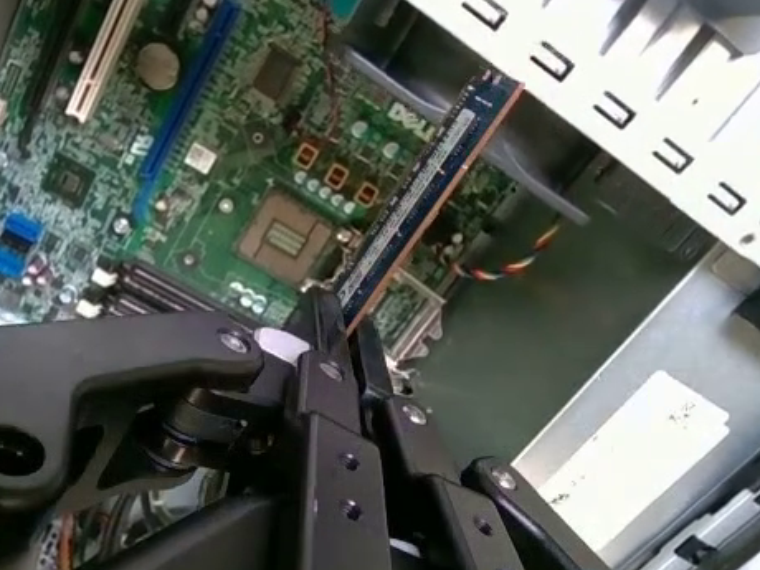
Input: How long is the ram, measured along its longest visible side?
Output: 2.3 inches.
